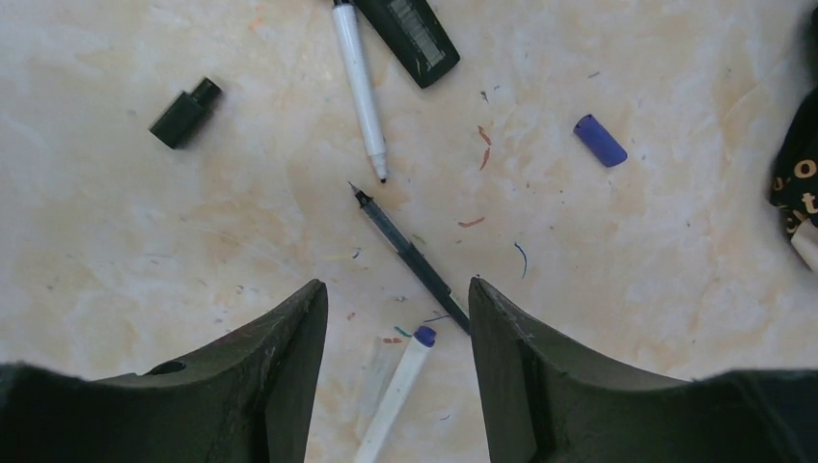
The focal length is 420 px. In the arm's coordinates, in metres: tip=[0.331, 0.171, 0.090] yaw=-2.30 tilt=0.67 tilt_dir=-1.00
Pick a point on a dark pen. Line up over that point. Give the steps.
Dark pen: pixel (410, 255)
Where the gripper would land: (371, 243)
Gap right in the picture ~ 0.019 m
Gap up in the picture ~ -0.005 m
Picture right, in the arm's axes = (cos(yaw), sin(yaw)) = (cos(-2.30), sin(-2.30)) = (-0.666, -0.746)
Picture up, in the arm's axes = (-sin(yaw), cos(yaw)) = (0.746, -0.666)
Move = gap right * picture right + gap up * picture up = 0.019 * (-0.666, -0.746) + (-0.005) * (0.746, -0.666) = (-0.016, -0.011) m
Target = tip + move = (0.331, 0.171) + (-0.016, -0.011) = (0.315, 0.160) m
Distance to move = sqrt((-0.016)**2 + (-0.011)**2) = 0.019 m
Lined up already (within 0.02 m)? 0.019 < 0.02, so yes
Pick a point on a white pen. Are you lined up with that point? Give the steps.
White pen: pixel (362, 91)
Where the gripper would land: (371, 243)
Gap right in the picture ~ -0.004 m
Gap up in the picture ~ 0.075 m
Picture right, in the arm's axes = (cos(yaw), sin(yaw)) = (cos(-2.30), sin(-2.30)) = (-0.666, -0.746)
Picture up, in the arm's axes = (-sin(yaw), cos(yaw)) = (0.746, -0.666)
Move = gap right * picture right + gap up * picture up = -0.004 * (-0.666, -0.746) + 0.075 * (0.746, -0.666) = (0.059, -0.047) m
Target = tip + move = (0.331, 0.171) + (0.059, -0.047) = (0.390, 0.124) m
Distance to move = sqrt(0.059**2 + (-0.047)**2) = 0.075 m
Lined up (within 0.02 m)? 0.075 >= 0.02, so no
